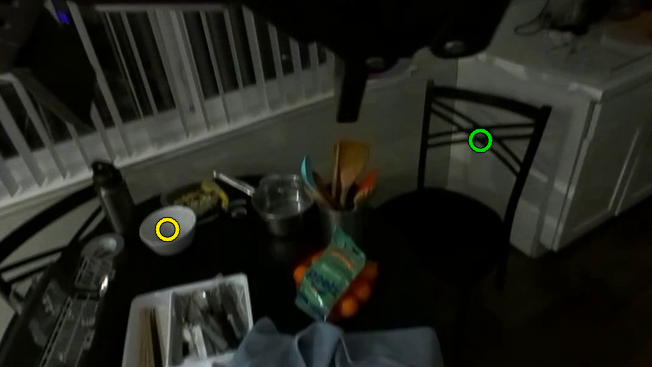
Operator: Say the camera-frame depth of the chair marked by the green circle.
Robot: Approx. 1.87 m
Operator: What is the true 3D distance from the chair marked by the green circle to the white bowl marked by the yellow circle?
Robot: Approx. 1.32 m
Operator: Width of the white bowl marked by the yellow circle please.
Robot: Approx. 0.15 m
